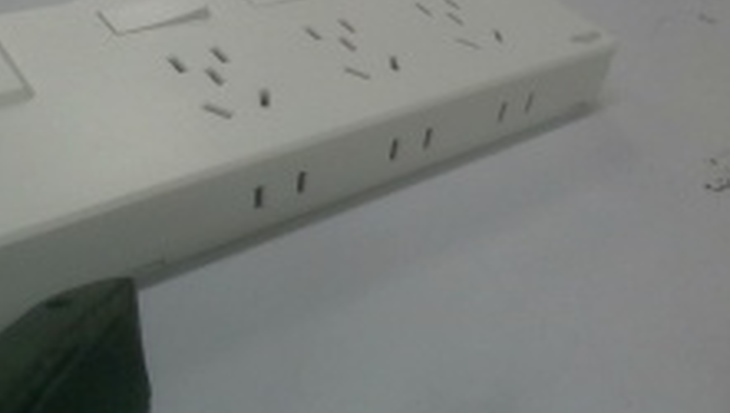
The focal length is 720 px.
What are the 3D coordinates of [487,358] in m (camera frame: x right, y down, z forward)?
(0.029, 0.036, 0.169)

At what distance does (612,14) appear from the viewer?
320 mm

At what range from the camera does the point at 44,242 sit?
15.0 cm

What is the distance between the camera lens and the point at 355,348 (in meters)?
0.165

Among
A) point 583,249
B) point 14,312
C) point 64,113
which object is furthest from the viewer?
point 583,249

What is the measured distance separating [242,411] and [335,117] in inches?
3.17

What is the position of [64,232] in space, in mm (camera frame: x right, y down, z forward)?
(-63, 6, 151)

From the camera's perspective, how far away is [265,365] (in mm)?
159

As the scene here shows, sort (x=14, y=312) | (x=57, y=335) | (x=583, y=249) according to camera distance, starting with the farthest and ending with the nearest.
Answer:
(x=583, y=249), (x=14, y=312), (x=57, y=335)

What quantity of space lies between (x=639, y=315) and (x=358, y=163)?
85mm

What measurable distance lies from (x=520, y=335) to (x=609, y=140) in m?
0.100

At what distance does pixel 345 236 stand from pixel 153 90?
62 millimetres

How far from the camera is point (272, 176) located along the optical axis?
7.11 inches

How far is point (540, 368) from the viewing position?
6.64 inches

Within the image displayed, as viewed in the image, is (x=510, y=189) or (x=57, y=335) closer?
(x=57, y=335)

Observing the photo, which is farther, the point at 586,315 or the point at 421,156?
the point at 421,156

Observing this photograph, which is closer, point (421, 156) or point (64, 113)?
point (64, 113)

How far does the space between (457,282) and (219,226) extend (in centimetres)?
6.2

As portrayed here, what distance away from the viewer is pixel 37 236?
0.484 feet

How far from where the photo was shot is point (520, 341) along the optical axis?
0.572ft

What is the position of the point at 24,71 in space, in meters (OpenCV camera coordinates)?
(-0.086, -0.034, 0.187)

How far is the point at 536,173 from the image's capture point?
22.7 centimetres
